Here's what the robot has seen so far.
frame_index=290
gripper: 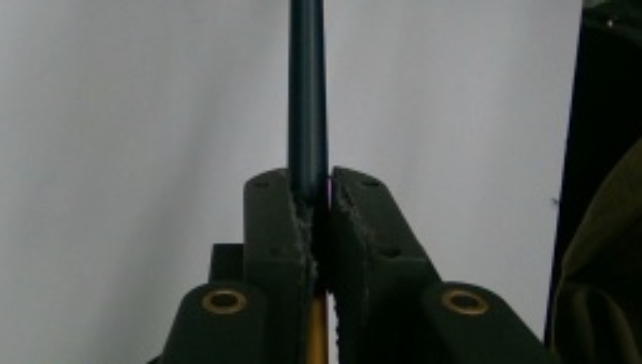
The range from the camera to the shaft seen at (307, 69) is 9.3 cm.
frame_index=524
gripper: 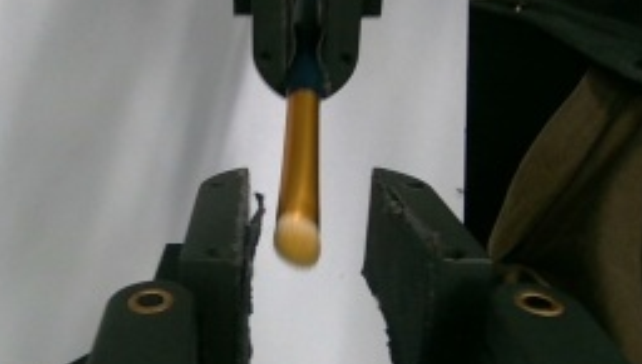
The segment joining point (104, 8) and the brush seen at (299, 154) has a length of 15.3 cm.
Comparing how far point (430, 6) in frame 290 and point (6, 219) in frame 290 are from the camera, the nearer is point (6, 219) in frame 290.
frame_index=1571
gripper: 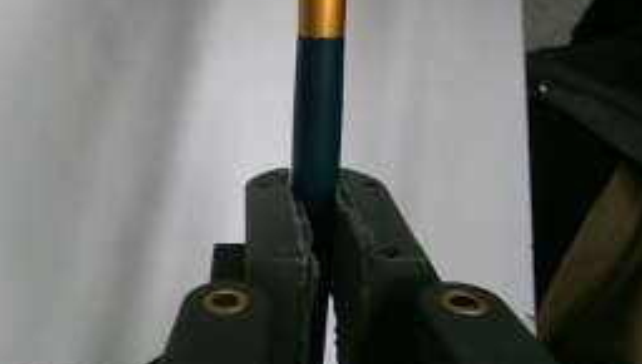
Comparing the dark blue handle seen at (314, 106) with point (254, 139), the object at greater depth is point (254, 139).
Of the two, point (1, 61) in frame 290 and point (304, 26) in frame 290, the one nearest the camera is point (304, 26) in frame 290.
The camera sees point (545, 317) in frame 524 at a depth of 7.3 cm.
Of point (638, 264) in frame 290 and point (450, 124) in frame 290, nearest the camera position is point (450, 124) in frame 290.
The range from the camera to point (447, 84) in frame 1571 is 22.3 cm.
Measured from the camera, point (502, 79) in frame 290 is 22.6 cm away.
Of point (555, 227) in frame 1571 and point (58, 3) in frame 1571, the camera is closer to point (58, 3) in frame 1571.
